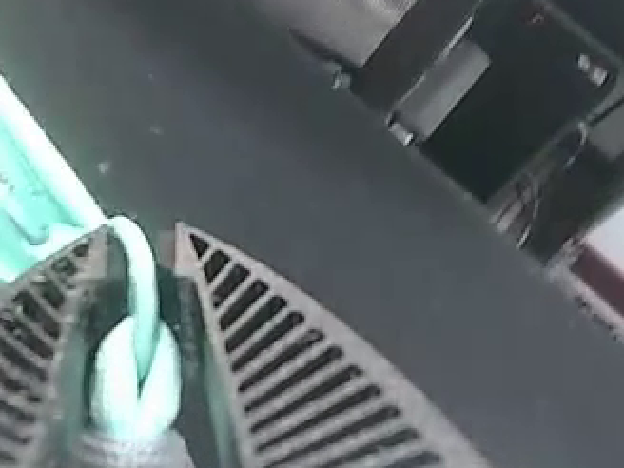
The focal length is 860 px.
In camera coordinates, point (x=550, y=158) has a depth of 214 centimetres.
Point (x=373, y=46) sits 71 centimetres from the camera.
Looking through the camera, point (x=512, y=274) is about 49 centimetres away.
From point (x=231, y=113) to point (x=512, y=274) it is 18 centimetres.
